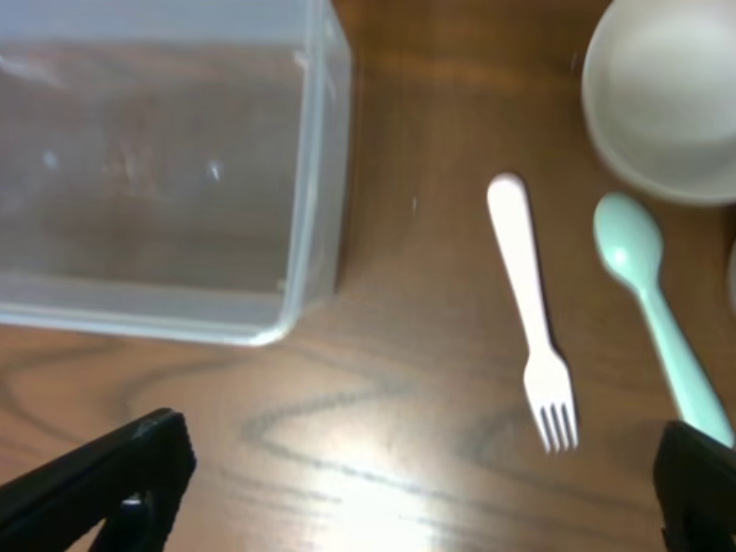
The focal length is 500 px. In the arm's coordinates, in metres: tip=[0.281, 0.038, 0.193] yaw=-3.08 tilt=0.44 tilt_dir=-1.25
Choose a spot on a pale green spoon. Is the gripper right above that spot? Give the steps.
Pale green spoon: at (626, 230)
Spot straight below the gripper: (458, 331)
Error right in the image ≈ 0.094 m
Error up in the image ≈ 0.059 m
Image right, in the arm's axes = (cos(yaw), sin(yaw)) = (cos(-3.08), sin(-3.08)) = (-0.998, -0.062)
Image up, in the arm's axes = (-sin(yaw), cos(yaw)) = (0.062, -0.998)
Move = error right × image right + error up × image up = 0.094 × (-0.998, -0.062) + 0.059 × (0.062, -0.998) = (-0.090, -0.065) m
New position = tip + move = (0.281, 0.038) + (-0.090, -0.065) = (0.191, -0.027) m
Length of the move = √((-0.090)² + (-0.065)²) = 0.111 m
Lined up (within 0.02 m)? 0.111 ≥ 0.02, so no
